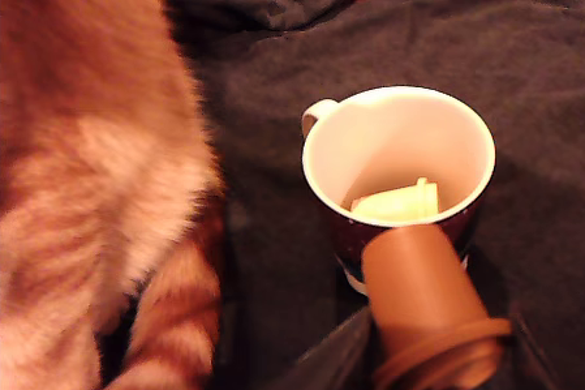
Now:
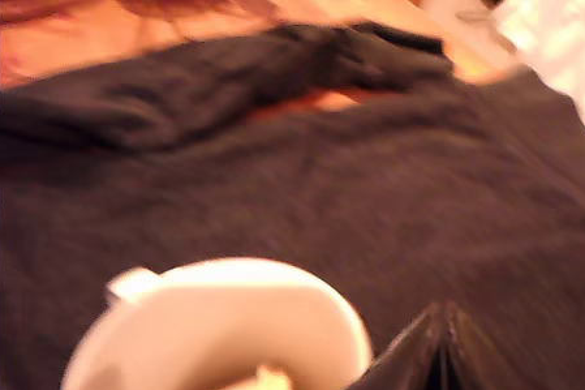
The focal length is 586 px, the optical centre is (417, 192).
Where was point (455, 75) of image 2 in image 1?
out of view
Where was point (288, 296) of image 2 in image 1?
[431, 111]
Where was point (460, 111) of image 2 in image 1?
out of view
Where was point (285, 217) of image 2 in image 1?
[402, 76]
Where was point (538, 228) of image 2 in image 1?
out of view
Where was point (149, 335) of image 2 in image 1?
[342, 137]
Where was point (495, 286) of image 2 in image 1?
[577, 120]
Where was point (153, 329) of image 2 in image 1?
[344, 133]
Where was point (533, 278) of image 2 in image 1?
out of view
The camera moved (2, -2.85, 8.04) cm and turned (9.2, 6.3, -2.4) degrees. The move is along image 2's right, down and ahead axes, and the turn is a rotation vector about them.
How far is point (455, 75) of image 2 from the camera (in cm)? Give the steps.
In image 1: out of view, so can't triangulate
Depth ≈ 44.7 cm
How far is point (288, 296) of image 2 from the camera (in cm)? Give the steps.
In image 1: (431, 111)
Lens distortion: small
With the camera's turn undone = (431, 111) rotated by (-9.2, -6.3, 2.4) degrees = (368, 205)
Disparity in y = 205 - 296 = -91 px
Pixels from centre = 205 - 192 = 13 px
Depth = (focal length × move down - pixels from centre × move ahead) / disparity = (586 × (-2.85) - 13 × 8.04) / (-91) = (-1670.1 - 104.52) / (-91) = -1774.62 / (-91) = 19.5 cm
